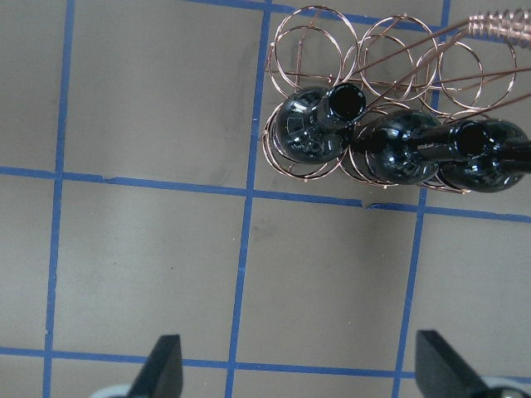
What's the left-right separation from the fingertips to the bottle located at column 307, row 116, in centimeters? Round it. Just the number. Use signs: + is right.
+2

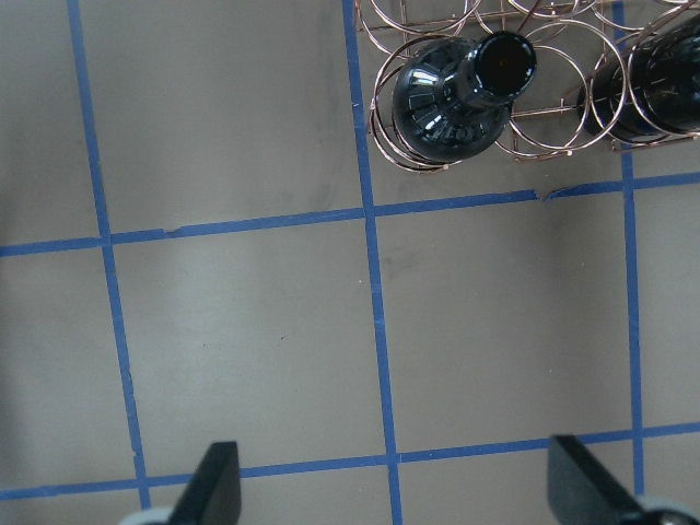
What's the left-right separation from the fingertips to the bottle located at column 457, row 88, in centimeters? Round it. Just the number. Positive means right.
+4

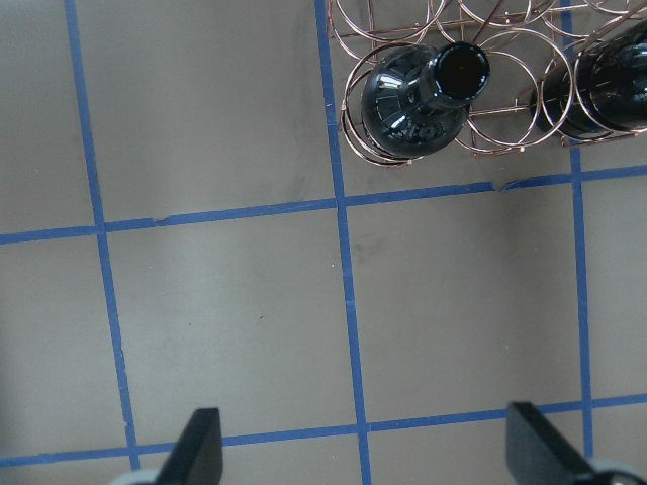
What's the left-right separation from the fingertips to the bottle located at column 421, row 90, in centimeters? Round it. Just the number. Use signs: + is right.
+4

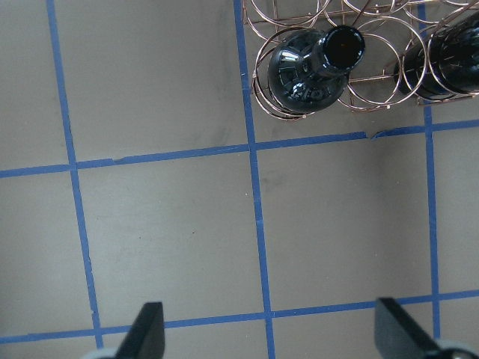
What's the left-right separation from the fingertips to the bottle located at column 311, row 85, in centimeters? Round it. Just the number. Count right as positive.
+5

